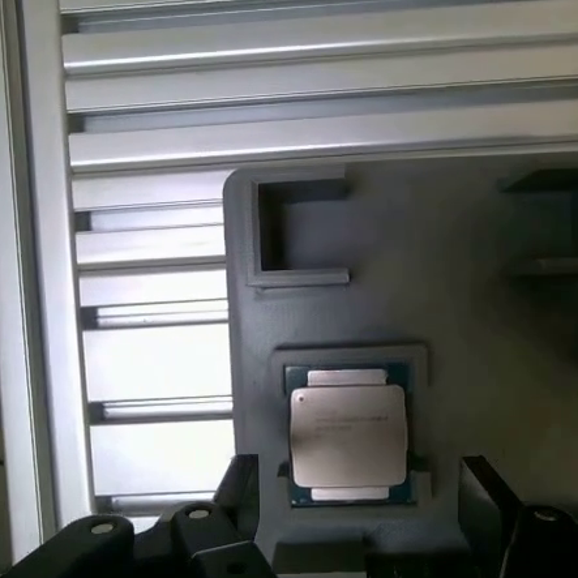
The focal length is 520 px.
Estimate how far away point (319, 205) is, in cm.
19.6
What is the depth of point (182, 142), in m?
0.20
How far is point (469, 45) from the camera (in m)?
0.20
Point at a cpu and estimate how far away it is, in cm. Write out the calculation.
Pixel: (347, 440)
Edges: (348, 368), (348, 501)
Size in pixels = 501 - 368 = 133 px
Real size ≈ 4.9 cm
Depth = focal length * real size / size in pixels = 520 * 4.9 / 133 = 19.2 cm
